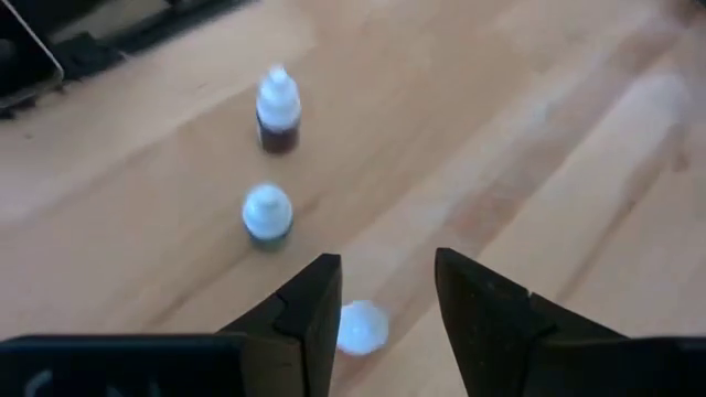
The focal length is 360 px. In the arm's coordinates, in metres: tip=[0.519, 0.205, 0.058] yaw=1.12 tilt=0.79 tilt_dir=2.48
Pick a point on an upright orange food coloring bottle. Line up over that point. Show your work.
Upright orange food coloring bottle: at (361, 329)
Going straight down, the gripper lands at: (357, 290)
Gap right in the picture ~ 0.002 m
Gap up in the picture ~ -0.016 m
Picture right, in the arm's axes = (cos(yaw), sin(yaw)) = (cos(1.12), sin(1.12)) = (0.436, 0.900)
Picture up, in the arm's axes = (-sin(yaw), cos(yaw)) = (-0.900, 0.436)
Move = gap right * picture right + gap up * picture up = 0.002 * (0.436, 0.900) + (-0.016) * (-0.900, 0.436) = (0.015, -0.005) m
New position = tip + move = (0.519, 0.205) + (0.015, -0.005) = (0.534, 0.200) m
Length of the move = sqrt(0.015**2 + (-0.005)**2) = 0.016 m
Lined up before the move (within 0.02 m)? 0.016 < 0.02, so yes
